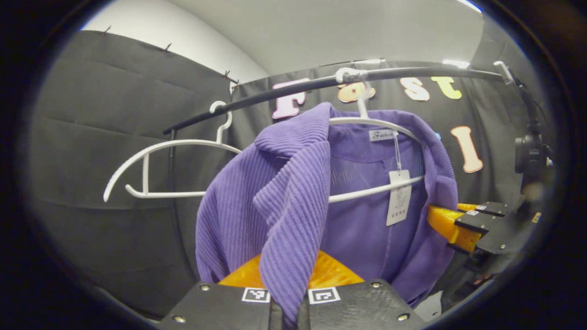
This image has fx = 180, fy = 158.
**Check if the spot at pixel (178, 101) is closer to camera than the paper tag near (398, 197).**
nope

**How far apart are the paper tag near (398, 197) and the black rail near (319, 84) in real space, point to point, in centimetres? Round it.**
22

**How much distance separates the camera from the black rail near (319, 84), in centimetres? Round it.**
24

